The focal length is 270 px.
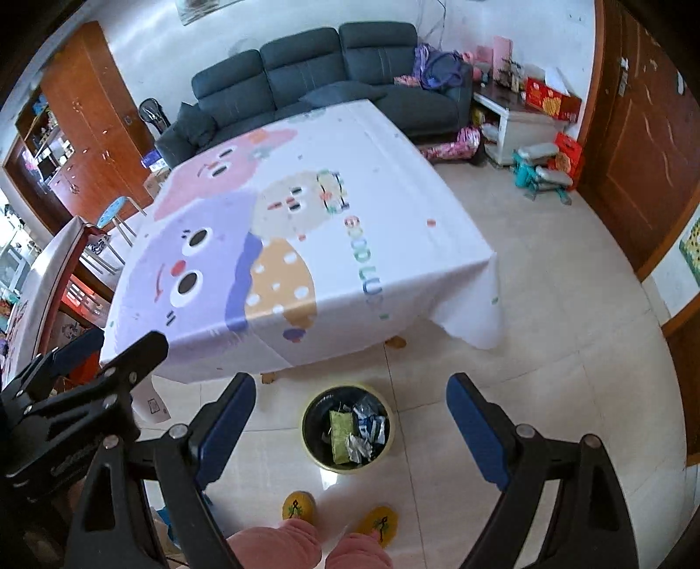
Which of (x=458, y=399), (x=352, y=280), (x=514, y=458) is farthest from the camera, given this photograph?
(x=352, y=280)

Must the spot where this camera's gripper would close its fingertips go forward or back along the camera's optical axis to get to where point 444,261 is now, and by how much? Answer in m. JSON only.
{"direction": "forward", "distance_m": 0.162}

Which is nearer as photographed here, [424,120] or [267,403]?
[267,403]

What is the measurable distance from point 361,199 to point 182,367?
0.381 metres

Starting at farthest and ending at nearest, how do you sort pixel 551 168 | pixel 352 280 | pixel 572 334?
pixel 551 168, pixel 572 334, pixel 352 280

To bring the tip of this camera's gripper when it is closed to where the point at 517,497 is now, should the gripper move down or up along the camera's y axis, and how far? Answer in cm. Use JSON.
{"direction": "down", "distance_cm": 1.8}

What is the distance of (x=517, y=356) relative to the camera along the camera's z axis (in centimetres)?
82.1

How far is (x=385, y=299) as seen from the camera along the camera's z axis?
0.305 meters

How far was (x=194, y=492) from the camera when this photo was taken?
51 mm

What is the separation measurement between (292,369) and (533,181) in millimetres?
1565

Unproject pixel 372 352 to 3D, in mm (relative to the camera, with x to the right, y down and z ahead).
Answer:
(73, 177, 928)

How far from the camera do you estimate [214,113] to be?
4.693ft

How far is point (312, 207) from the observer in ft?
1.239

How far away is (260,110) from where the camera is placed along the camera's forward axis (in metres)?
1.523

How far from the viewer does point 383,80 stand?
1.416 metres

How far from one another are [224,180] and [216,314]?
0.353 metres

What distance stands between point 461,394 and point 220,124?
7.246ft

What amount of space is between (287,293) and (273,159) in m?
0.364

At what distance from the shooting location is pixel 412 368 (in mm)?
875

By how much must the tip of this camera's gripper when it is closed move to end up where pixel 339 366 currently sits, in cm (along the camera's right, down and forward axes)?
(-4.3, 18.7, 79.1)

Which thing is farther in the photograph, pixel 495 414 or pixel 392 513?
pixel 392 513

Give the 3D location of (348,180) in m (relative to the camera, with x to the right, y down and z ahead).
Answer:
(-0.005, -0.197, 0.401)

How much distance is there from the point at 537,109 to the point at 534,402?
1.669 metres

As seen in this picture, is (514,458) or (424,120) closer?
(514,458)

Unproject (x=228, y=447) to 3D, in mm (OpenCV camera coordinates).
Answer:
(-48, 56, 85)

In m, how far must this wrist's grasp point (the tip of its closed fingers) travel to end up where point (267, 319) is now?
0.195

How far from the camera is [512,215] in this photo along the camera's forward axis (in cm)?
115.6
